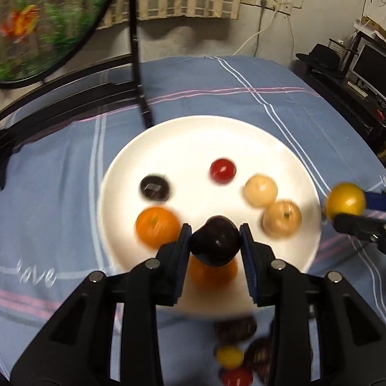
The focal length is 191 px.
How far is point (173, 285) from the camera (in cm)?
6.8
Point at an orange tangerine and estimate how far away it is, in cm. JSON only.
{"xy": [157, 226], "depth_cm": 16.2}
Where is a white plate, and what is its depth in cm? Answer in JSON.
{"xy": [184, 138], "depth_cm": 26.3}
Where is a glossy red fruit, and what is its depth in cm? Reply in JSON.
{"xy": [223, 171], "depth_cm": 22.4}
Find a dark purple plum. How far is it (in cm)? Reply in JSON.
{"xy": [216, 245], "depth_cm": 10.5}
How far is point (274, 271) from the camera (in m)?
0.075
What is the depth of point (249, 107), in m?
0.333
